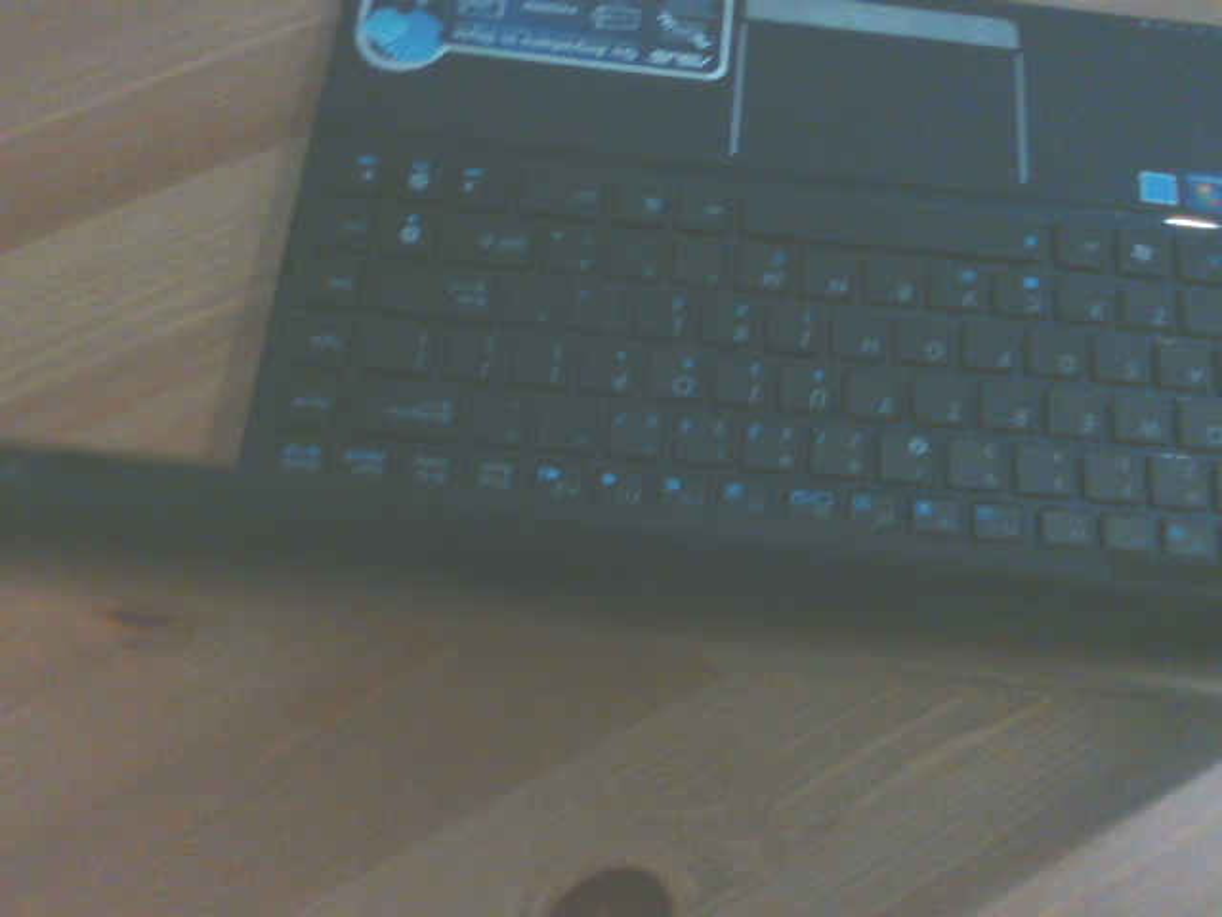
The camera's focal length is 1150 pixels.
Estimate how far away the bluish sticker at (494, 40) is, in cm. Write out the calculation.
Actual size ~ 11.2 cm
Edges: (356, 40), (730, 40)
Apparent size = 730 - 356 = 374 px
Distance from the camera = focal length * actual size / apparent size = 1150 * 11.2 / 374 = 34.4 cm
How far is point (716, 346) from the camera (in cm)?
32.1
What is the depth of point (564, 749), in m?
0.295
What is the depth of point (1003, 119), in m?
0.349
